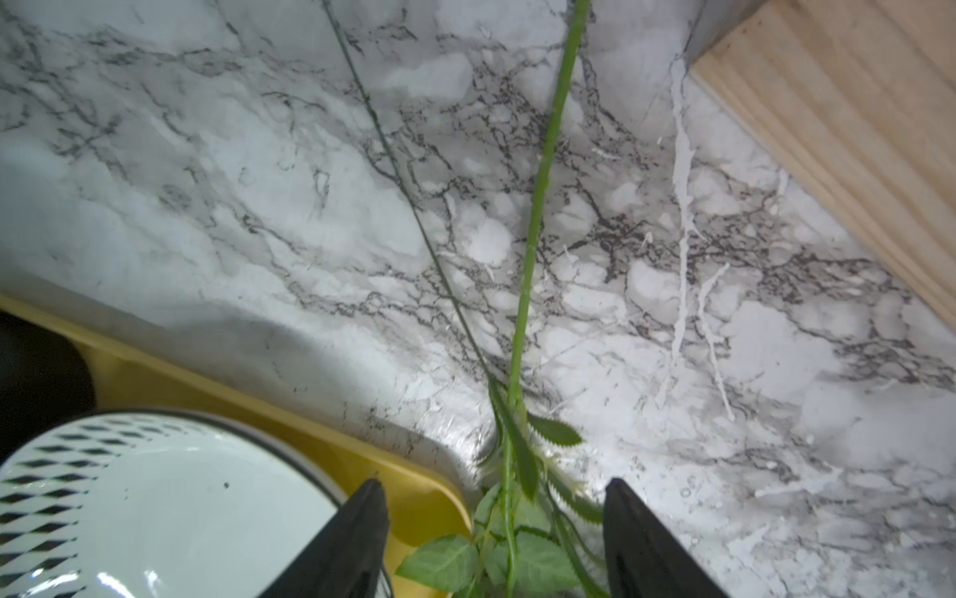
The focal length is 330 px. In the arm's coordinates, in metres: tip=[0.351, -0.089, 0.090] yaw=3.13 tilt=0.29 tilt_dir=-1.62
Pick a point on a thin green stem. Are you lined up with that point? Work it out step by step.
Thin green stem: at (523, 304)
Where the gripper would land: (486, 378)
Offset right in the picture ≈ 0.019 m
Offset up in the picture ≈ 0.037 m
Picture right, in the arm's axes = (cos(yaw), sin(yaw)) = (cos(3.13), sin(3.13)) = (-1.000, 0.012)
Picture up, in the arm's axes = (-sin(yaw), cos(yaw)) = (-0.012, -1.000)
Move = offset right × picture right + offset up × picture up = 0.019 × (-1.000, 0.012) + 0.037 × (-0.012, -1.000) = (-0.019, -0.037) m
Goal = tip + move = (0.351, -0.089) + (-0.019, -0.037) = (0.332, -0.126) m
Length of the move = √((-0.019)² + (-0.037)²) = 0.042 m
Lined up (within 0.02 m)? 0.042 ≥ 0.02, so no
